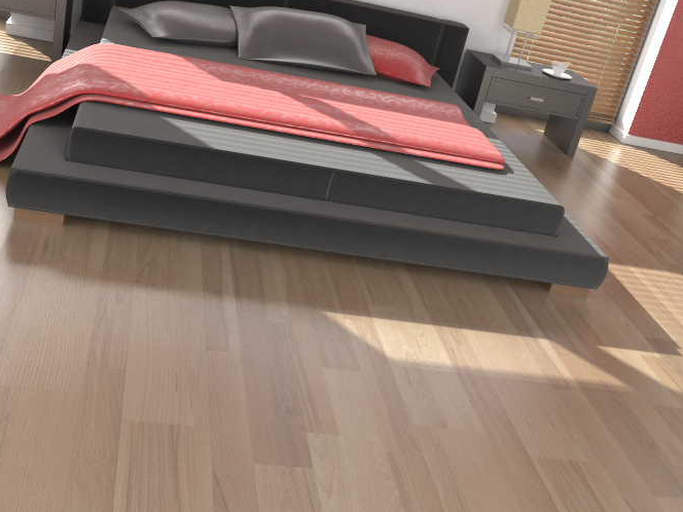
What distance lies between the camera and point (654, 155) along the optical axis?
598cm

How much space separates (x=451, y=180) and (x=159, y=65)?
1381 mm

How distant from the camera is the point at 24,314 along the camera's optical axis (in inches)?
99.9

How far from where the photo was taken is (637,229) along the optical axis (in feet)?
14.7

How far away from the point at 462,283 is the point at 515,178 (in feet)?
1.87

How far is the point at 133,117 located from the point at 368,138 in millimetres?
921

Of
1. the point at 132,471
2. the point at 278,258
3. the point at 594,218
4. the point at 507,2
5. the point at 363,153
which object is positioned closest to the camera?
the point at 132,471

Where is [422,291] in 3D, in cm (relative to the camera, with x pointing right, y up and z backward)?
(29, -13, -327)

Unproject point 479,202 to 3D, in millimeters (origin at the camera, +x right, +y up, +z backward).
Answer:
(521, 203, -3443)

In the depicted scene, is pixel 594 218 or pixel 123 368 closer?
pixel 123 368

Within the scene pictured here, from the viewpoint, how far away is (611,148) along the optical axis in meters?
5.89

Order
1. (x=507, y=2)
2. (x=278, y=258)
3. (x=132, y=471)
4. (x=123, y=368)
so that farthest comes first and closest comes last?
(x=507, y=2)
(x=278, y=258)
(x=123, y=368)
(x=132, y=471)

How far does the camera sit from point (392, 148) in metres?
3.62

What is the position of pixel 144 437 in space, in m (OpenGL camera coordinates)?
(-0.47, -0.43, -2.17)

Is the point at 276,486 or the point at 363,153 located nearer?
the point at 276,486

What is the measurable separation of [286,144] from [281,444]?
1469 millimetres

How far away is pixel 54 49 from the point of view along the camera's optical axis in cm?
476

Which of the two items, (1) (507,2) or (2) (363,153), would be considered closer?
(2) (363,153)

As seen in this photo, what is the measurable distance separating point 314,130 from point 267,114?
7.5 inches

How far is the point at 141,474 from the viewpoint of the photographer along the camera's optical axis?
2.04 m

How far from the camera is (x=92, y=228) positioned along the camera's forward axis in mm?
3120

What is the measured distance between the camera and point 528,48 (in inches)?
232

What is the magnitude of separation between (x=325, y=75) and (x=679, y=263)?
1.92 meters
